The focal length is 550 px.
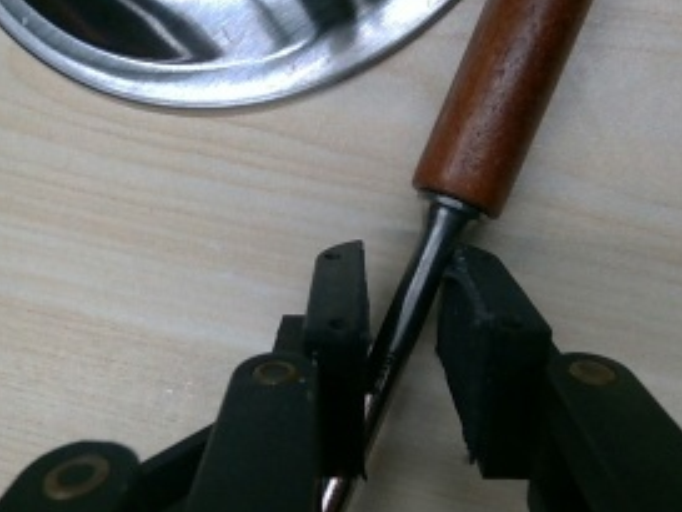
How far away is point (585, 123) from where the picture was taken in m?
0.110

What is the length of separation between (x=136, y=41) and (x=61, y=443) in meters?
0.095

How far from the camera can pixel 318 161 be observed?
0.391 ft

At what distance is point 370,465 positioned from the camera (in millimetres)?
118

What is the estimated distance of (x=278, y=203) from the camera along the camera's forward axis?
121 millimetres

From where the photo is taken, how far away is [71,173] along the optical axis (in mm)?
129

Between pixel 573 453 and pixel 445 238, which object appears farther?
pixel 445 238

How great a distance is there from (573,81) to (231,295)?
86 mm

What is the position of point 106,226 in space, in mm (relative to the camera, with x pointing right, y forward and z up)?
(-54, 127, 7)

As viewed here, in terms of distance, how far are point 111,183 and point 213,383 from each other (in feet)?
0.170

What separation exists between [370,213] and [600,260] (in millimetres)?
48

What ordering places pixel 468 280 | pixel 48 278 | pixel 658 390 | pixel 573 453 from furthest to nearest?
pixel 48 278
pixel 658 390
pixel 468 280
pixel 573 453

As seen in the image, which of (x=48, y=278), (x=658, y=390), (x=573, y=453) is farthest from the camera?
(x=48, y=278)

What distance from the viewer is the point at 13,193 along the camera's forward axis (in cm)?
13.1

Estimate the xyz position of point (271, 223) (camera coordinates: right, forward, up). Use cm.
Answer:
(-1.5, 12.1, 0.7)

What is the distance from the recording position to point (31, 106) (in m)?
0.131

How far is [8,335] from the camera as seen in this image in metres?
0.131

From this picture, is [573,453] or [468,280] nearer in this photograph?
[573,453]

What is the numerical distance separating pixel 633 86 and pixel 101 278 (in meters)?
0.124

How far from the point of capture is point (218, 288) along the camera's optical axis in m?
0.123

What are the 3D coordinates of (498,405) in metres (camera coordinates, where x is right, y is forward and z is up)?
(0.021, 0.072, -0.020)

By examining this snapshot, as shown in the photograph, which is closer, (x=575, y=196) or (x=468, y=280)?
(x=468, y=280)

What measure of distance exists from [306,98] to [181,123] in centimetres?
2.9
